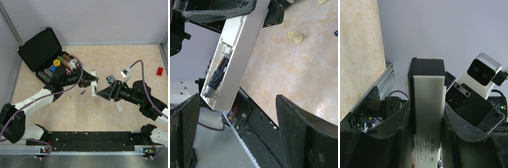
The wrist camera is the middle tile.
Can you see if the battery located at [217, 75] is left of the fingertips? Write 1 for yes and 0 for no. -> 1
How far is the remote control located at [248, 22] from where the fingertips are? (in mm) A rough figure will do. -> about 64 mm
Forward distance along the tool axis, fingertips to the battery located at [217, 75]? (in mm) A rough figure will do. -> about 15 mm
